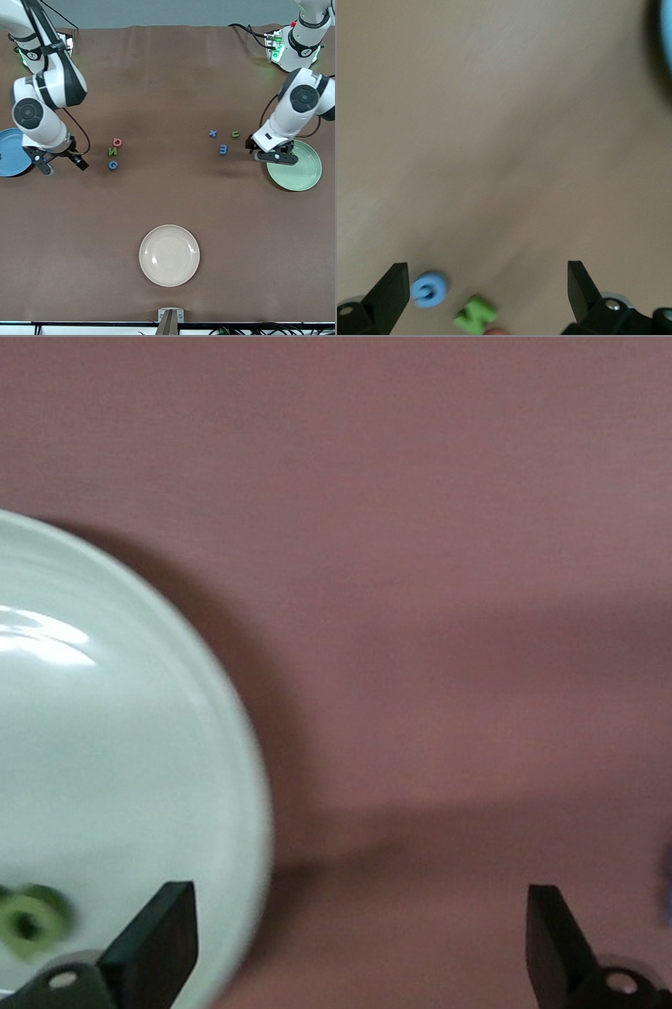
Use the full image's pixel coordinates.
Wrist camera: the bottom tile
The green letter at (22, 915), left or right of the fingertips, and how much? Give it in centimetres. Number only. Count right as positive. Answer: -12.7
How far to go forward till I'm level with the green letter at (22, 915)? Give it in centimetres. Number only. Answer: 5.3
